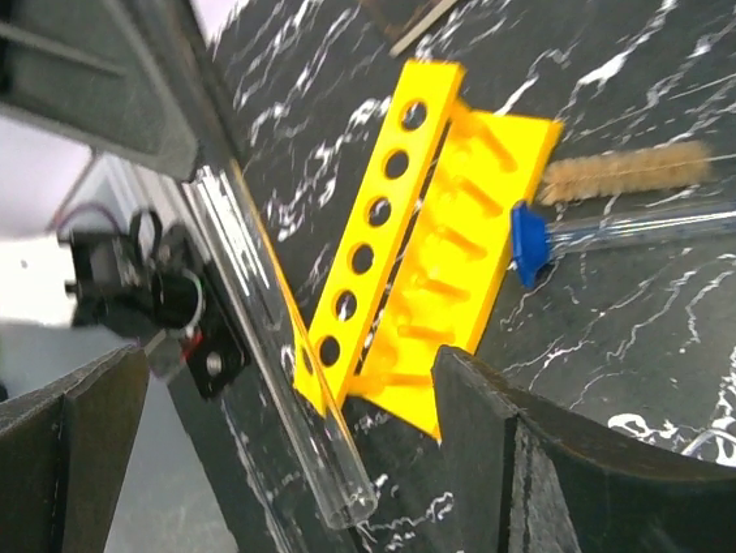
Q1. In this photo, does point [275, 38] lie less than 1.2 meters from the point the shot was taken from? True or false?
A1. true

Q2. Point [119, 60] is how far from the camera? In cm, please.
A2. Approximately 16.1 centimeters.

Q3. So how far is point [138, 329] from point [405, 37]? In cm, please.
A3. About 34.4 centimeters apart.

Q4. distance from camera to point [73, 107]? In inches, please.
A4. Looks like 6.6 inches.

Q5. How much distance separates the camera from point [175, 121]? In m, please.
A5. I'd say 0.163 meters.

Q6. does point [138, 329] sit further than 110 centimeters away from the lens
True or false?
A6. false

